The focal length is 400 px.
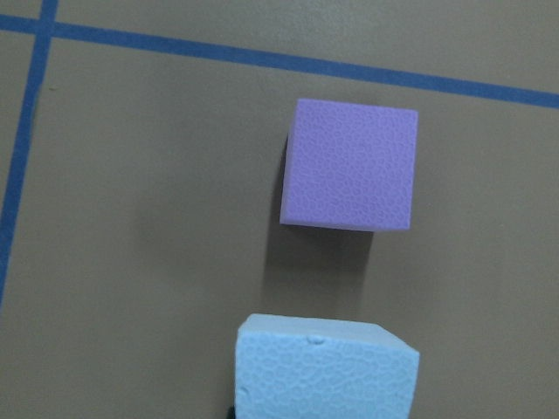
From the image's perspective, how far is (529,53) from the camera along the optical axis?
0.901 feet

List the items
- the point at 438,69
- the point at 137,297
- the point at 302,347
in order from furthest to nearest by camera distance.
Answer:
the point at 438,69 > the point at 137,297 > the point at 302,347

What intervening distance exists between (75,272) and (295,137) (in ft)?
0.529

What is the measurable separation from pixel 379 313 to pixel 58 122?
0.238 meters

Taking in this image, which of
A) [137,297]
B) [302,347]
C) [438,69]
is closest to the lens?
[302,347]

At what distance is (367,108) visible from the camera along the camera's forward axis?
0.203 m

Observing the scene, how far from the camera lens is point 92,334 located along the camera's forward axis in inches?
9.75

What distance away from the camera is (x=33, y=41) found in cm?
25.7

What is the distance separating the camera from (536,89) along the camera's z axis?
0.896ft

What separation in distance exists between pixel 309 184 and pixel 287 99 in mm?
87

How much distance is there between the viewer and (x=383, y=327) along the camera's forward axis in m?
0.257

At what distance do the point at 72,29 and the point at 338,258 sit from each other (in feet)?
0.743

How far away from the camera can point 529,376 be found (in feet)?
0.855

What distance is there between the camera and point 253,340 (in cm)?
15.7

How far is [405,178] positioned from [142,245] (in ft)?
0.531

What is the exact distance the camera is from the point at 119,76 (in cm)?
25.8

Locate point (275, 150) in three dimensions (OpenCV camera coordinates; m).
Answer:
(-0.003, -0.037, 0.261)

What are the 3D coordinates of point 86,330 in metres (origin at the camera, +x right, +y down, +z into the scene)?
(-0.119, 0.075, 0.247)

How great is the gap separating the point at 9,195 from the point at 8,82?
0.072 metres

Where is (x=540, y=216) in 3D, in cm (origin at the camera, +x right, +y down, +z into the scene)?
(17.4, 0.5, 26.8)

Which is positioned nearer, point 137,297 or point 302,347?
point 302,347

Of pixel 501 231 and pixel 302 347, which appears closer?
pixel 302 347
